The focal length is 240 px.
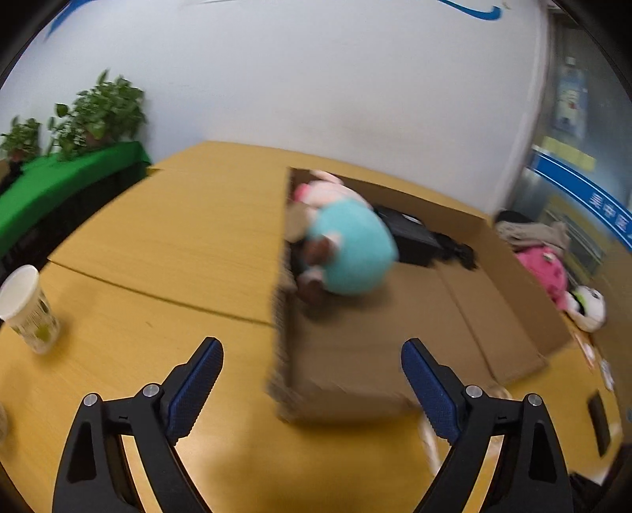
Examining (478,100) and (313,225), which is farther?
(478,100)

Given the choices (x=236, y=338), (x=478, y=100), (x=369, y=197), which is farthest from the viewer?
(x=478, y=100)

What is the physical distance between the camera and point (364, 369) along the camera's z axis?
0.217 meters

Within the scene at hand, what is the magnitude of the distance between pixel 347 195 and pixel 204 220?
0.233 m

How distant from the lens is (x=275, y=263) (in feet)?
1.033

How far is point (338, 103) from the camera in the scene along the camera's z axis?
726mm

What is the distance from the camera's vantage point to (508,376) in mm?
229

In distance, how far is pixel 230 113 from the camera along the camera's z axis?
29.33 inches

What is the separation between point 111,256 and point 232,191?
28.1 cm

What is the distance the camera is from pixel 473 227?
1.537 ft

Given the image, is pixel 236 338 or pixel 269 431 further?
pixel 236 338

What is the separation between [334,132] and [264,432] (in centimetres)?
91.5

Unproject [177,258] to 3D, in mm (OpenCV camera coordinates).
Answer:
(-173, -16, 278)

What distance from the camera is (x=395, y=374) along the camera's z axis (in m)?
0.219

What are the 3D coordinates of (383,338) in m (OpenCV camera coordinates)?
(0.077, 0.073, 0.250)

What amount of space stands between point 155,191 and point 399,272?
48.6 centimetres

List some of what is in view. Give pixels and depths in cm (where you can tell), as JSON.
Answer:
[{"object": "box", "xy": [356, 375], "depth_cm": 21.0}, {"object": "cup", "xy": [28, 308]}]

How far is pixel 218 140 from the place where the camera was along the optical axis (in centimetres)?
81.4
